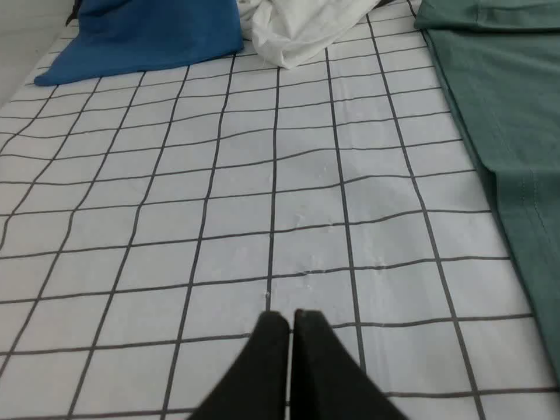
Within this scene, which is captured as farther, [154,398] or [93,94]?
[93,94]

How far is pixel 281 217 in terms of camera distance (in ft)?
1.136

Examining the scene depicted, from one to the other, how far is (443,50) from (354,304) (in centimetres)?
30.4

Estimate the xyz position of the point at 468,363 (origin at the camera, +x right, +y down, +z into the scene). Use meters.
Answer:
(0.088, 0.072, 0.245)

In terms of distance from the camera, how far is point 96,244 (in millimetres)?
354

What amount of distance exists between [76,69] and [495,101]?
435 mm

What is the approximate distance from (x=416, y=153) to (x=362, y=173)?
44 millimetres

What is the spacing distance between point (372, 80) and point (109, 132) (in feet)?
0.784

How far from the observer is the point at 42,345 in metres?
0.293

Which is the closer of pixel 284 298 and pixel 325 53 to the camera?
pixel 284 298

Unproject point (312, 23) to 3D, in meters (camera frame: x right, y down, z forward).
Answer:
(0.033, -0.191, 0.544)

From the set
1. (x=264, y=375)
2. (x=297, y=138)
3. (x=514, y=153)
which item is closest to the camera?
(x=264, y=375)

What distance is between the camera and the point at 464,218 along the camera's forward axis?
31.9 cm

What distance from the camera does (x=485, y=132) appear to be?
38.2 centimetres

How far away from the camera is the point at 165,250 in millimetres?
339

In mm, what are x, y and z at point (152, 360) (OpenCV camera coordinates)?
(-66, 78, 274)

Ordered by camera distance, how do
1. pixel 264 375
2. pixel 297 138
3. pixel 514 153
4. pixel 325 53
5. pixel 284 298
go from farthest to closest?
1. pixel 325 53
2. pixel 297 138
3. pixel 514 153
4. pixel 284 298
5. pixel 264 375

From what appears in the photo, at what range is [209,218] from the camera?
0.357 meters

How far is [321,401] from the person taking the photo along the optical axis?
7.8cm

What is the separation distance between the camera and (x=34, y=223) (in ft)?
1.258

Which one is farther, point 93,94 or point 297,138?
point 93,94

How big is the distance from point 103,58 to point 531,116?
447 mm

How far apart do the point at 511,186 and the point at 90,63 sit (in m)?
0.470
